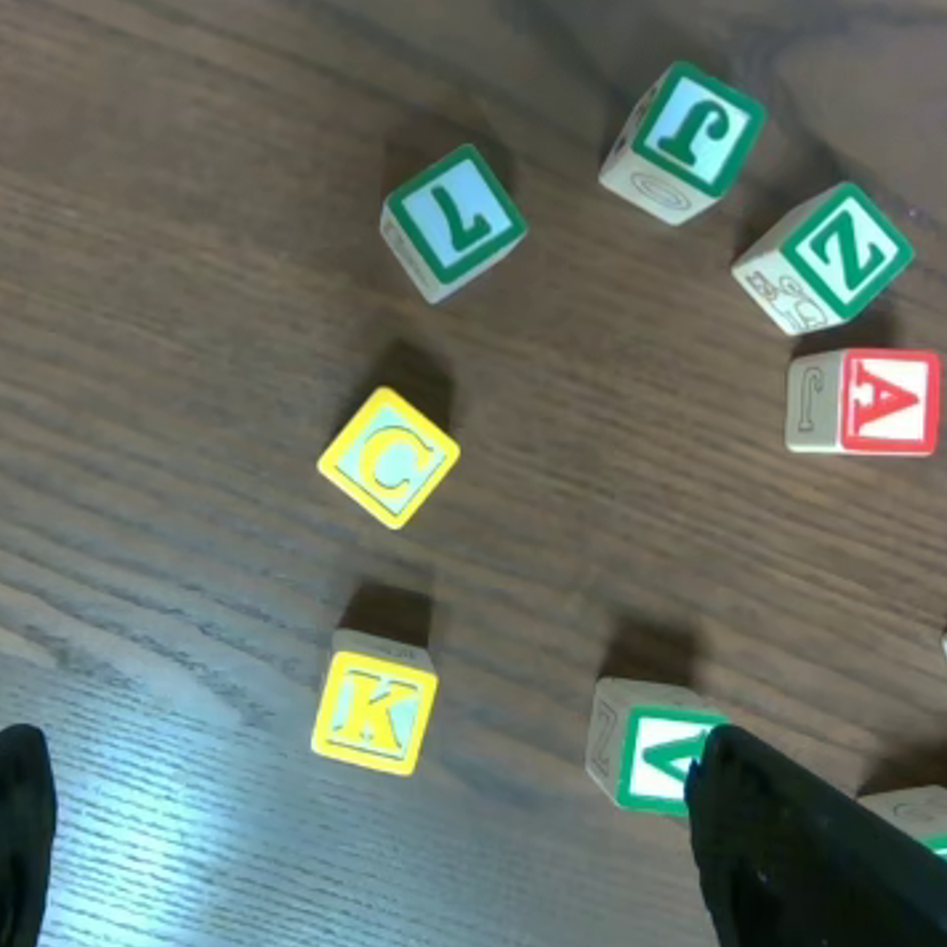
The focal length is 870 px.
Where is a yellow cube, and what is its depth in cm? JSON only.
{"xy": [392, 456], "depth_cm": 24.1}
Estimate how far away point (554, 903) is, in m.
0.276
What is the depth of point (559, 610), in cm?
27.5
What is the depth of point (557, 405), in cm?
27.4
